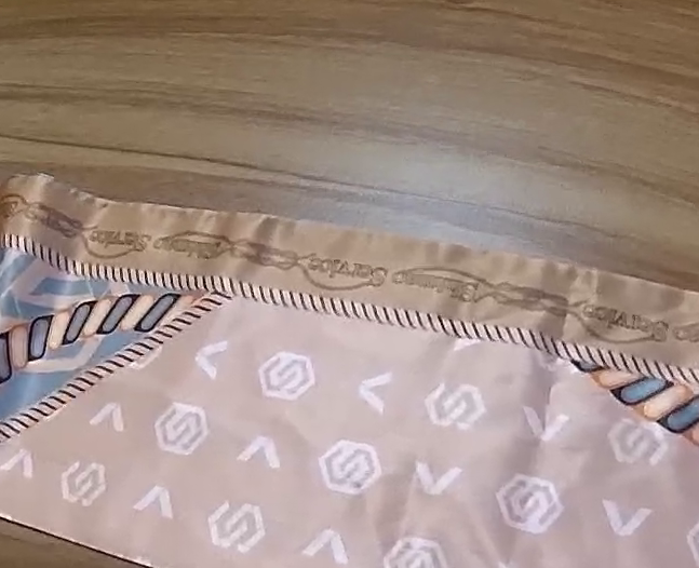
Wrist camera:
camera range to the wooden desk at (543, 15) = 35.7 centimetres
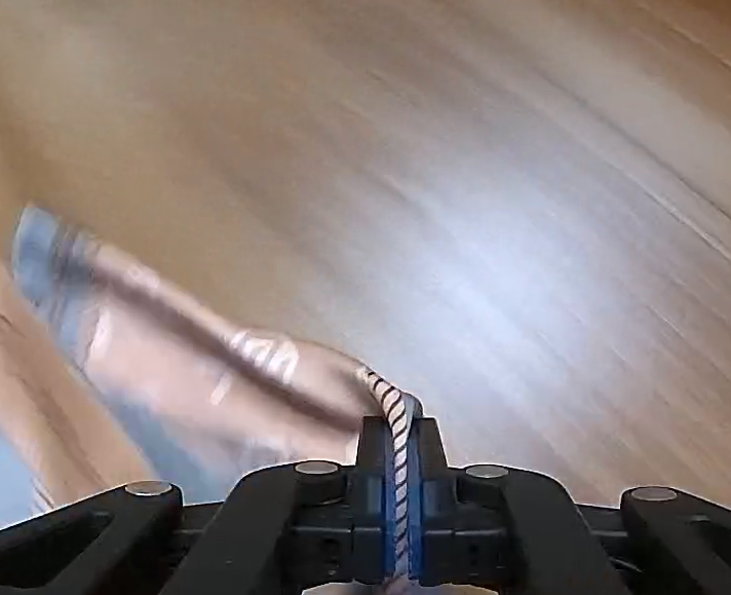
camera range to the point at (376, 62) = 22.0 centimetres
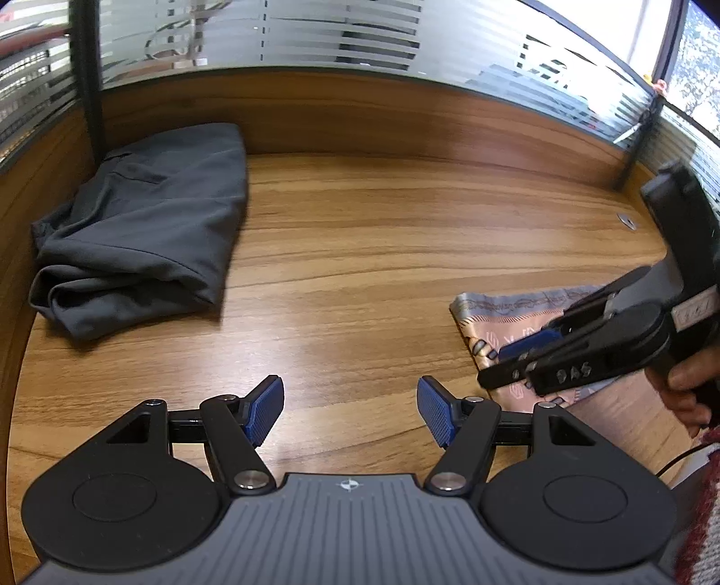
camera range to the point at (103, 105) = 31.0 centimetres
